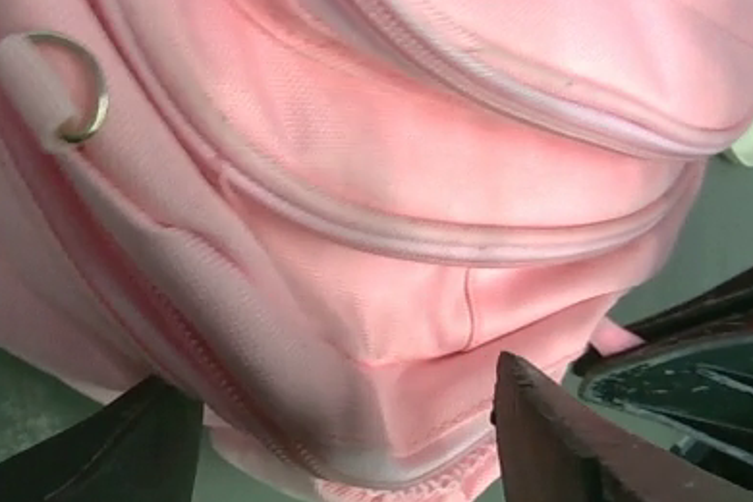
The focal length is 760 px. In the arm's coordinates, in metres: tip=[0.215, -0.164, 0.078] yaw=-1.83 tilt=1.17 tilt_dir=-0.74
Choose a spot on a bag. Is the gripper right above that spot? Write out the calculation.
Bag: pixel (298, 114)
Spot straight below the gripper: (344, 376)
Error right in the image ≈ -0.027 m
Error up in the image ≈ 0.044 m
Image right, in the arm's axes = (cos(yaw), sin(yaw)) = (cos(-1.83), sin(-1.83)) = (-0.256, -0.967)
Image up, in the arm's axes = (-sin(yaw), cos(yaw)) = (0.967, -0.256)
Move = error right × image right + error up × image up = -0.027 × (-0.256, -0.967) + 0.044 × (0.967, -0.256) = (0.049, 0.015) m
Goal = tip + move = (0.215, -0.164) + (0.049, 0.015) = (0.264, -0.149) m
Distance to move = √(0.049² + 0.015²) = 0.051 m
Lined up (within 0.02 m)? 0.051 ≥ 0.02, so no
